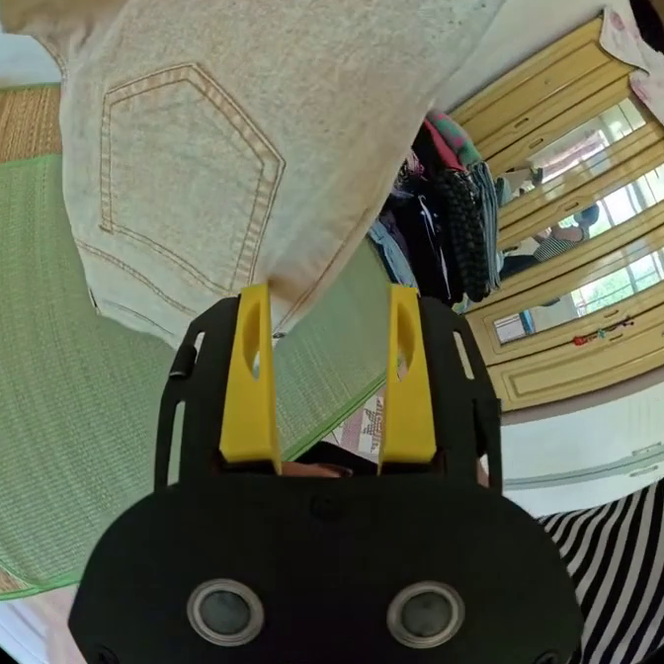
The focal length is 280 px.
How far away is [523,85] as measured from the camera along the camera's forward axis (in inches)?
38.95

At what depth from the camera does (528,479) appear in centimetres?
185.7

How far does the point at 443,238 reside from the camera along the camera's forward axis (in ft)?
2.84

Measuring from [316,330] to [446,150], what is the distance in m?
1.03

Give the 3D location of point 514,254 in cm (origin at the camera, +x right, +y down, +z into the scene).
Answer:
(125.9, -49.8, 161.4)

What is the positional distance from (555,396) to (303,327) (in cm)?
194.7

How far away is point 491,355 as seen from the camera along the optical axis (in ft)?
5.88

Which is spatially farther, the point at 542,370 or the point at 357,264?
the point at 542,370

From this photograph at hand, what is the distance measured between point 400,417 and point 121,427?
0.46 meters

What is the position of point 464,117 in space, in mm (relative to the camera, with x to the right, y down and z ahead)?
(873, -1348, 1311)

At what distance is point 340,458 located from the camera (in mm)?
600

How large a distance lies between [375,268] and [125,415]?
2.768 feet

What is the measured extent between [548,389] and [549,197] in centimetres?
129.6

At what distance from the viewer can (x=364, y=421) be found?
61.11 inches

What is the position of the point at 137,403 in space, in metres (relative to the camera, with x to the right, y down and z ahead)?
(-0.309, 0.123, 0.376)

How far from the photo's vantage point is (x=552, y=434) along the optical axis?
1.63 metres

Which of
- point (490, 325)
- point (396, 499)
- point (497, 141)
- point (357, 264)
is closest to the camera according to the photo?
point (396, 499)

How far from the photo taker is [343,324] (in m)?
0.75

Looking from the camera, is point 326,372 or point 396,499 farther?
point 326,372

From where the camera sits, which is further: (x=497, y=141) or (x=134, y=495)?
(x=497, y=141)

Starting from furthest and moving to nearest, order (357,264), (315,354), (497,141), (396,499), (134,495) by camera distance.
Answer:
(497,141) → (357,264) → (315,354) → (134,495) → (396,499)

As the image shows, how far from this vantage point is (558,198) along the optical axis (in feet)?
4.07

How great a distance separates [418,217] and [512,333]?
129.9 centimetres
